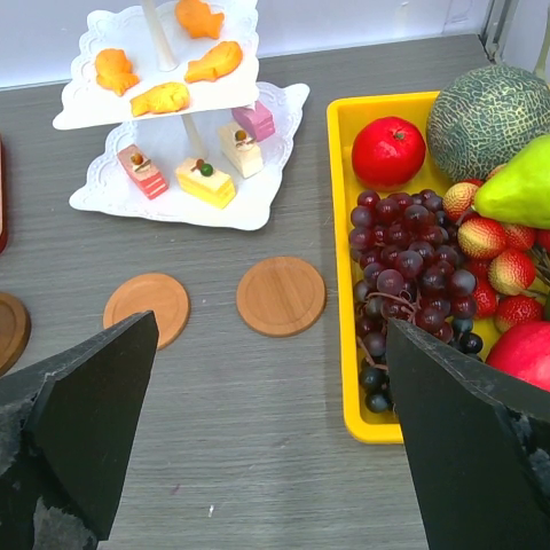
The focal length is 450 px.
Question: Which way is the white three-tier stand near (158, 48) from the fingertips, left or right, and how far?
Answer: Maybe 11.5 cm to the left.

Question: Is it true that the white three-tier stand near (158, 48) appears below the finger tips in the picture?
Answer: No.

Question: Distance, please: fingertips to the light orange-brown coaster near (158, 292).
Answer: 33.8 cm.

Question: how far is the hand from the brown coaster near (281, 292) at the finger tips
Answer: 30.0 cm away.

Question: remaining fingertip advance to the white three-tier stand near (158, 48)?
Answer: 36.8 cm or so.

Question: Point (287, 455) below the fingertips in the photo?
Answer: Yes.

